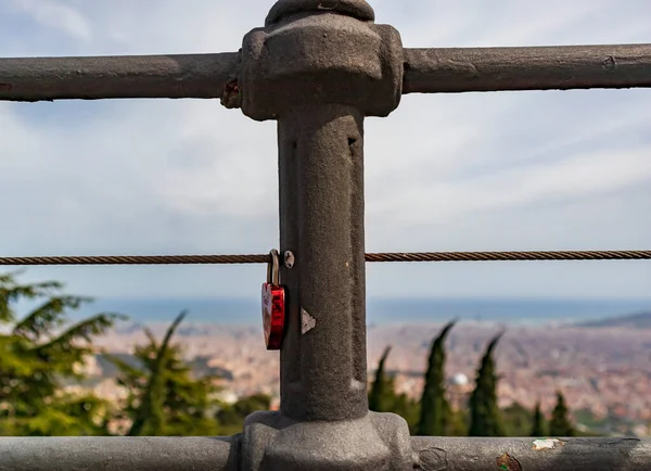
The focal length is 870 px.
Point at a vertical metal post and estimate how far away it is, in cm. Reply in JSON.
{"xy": [323, 263], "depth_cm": 64.8}
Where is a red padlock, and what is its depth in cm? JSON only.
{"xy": [273, 304], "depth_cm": 65.1}
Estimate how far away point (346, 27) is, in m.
0.647
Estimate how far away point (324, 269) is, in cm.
64.8
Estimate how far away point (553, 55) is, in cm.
66.1
